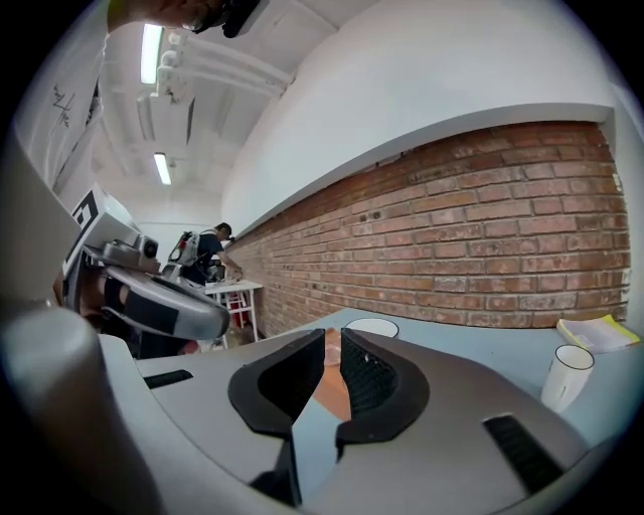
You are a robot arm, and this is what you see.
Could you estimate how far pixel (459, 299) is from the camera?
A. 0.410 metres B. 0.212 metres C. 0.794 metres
A
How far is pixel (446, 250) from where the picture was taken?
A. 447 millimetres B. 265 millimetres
A
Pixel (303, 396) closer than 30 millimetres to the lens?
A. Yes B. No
B
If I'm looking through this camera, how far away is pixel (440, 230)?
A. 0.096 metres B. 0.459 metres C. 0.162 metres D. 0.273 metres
B
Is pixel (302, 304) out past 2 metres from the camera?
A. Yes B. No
B
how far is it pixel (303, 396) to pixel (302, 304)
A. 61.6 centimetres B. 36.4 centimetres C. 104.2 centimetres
C
